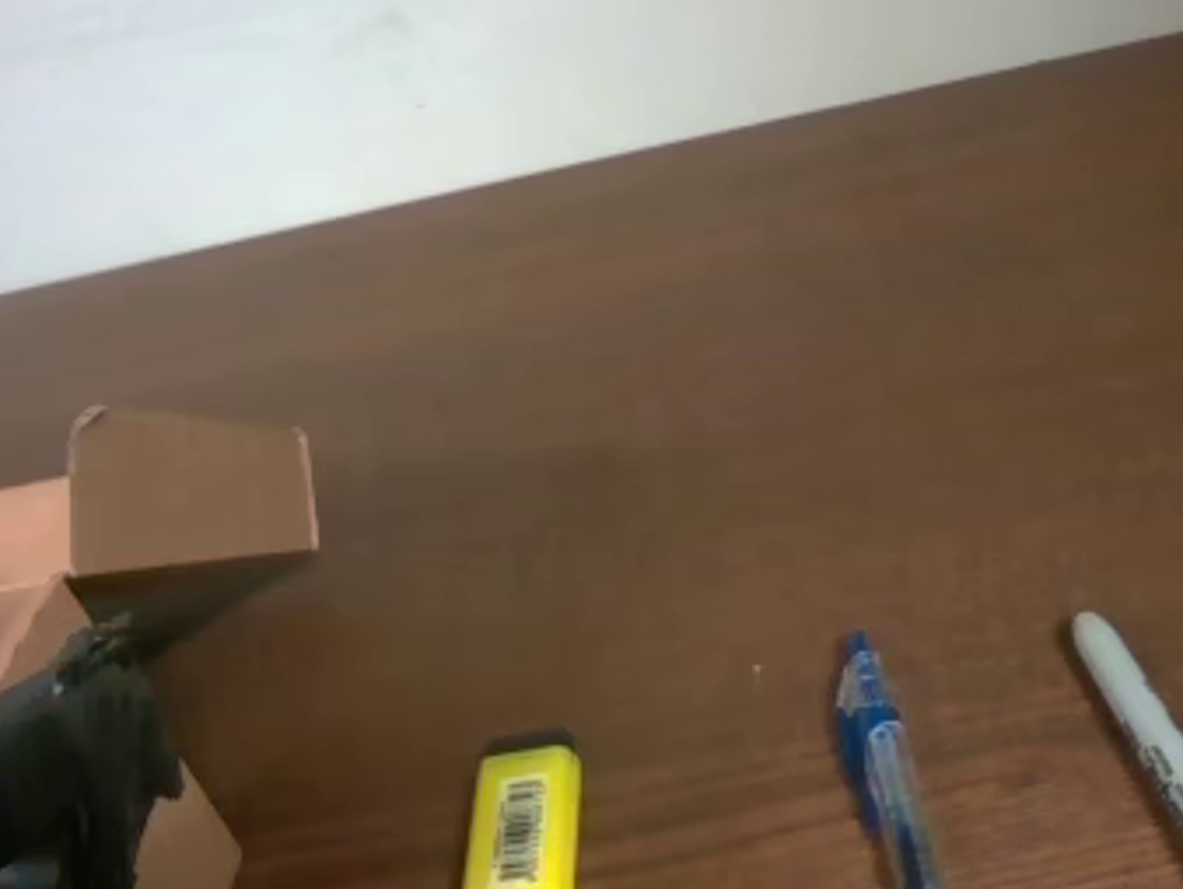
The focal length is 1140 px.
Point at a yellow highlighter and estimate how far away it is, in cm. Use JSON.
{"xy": [523, 848], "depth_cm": 25.9}
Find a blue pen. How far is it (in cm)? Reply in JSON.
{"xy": [873, 736], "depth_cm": 27.6}
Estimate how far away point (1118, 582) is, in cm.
31.3
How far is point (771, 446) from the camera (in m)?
0.390
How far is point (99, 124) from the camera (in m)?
0.586
